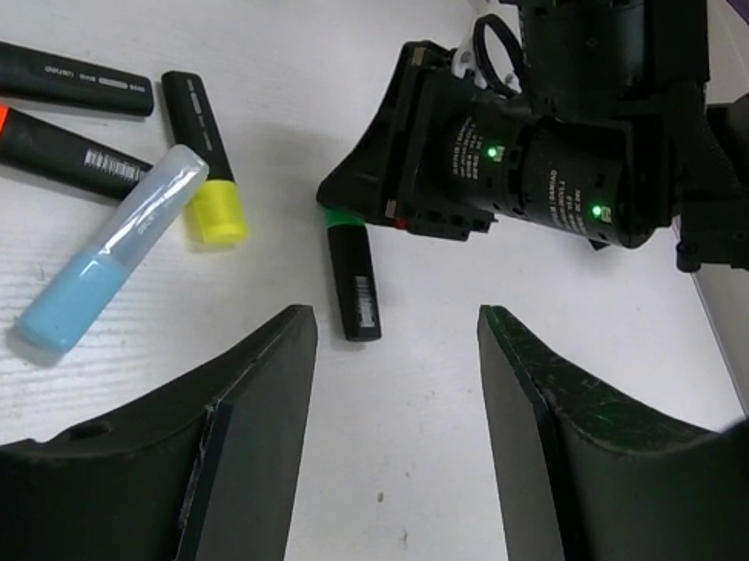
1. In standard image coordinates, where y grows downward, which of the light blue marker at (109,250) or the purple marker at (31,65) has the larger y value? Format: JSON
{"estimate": "the light blue marker"}
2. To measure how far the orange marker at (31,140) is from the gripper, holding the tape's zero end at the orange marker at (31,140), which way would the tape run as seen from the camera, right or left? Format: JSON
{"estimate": "right"}
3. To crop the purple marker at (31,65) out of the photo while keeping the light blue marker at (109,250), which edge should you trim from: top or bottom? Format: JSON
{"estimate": "top"}
